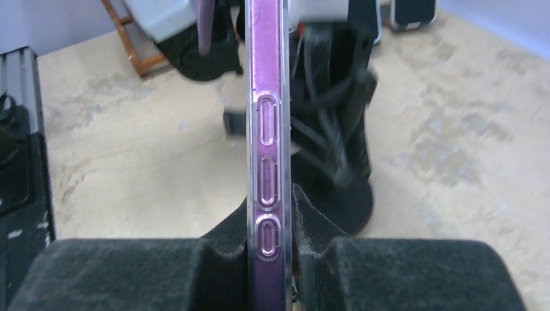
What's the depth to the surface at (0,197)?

0.335 m

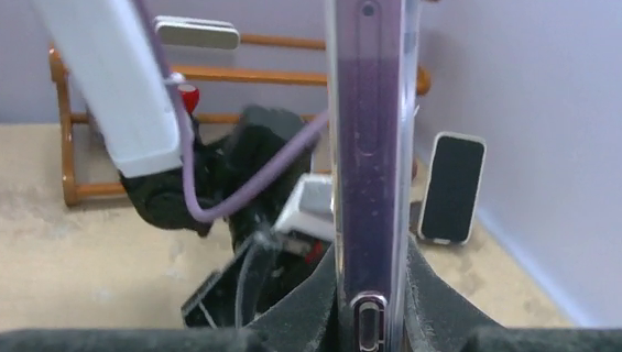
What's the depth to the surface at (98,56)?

0.349 m

